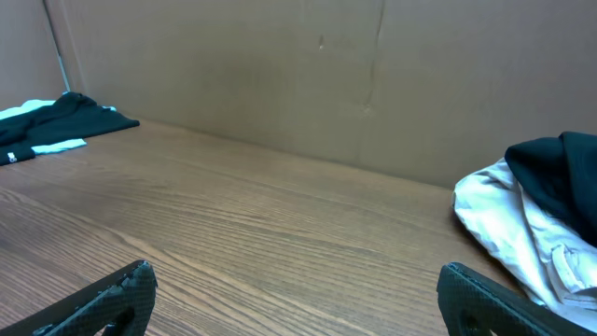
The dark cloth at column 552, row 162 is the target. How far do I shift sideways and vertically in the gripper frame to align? You'd move 31.0 cm right and 7.5 cm down.
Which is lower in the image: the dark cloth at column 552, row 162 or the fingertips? The fingertips are lower in the image.
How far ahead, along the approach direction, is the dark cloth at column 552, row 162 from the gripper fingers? 26.3 cm from the fingertips.
